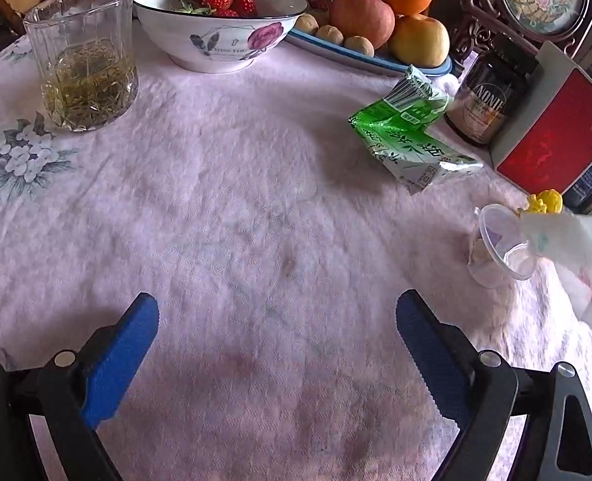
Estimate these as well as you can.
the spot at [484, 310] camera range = 16.8 cm.
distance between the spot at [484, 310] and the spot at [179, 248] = 18.4 cm.
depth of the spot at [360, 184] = 19.2 cm.
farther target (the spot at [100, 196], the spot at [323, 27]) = The spot at [323, 27].
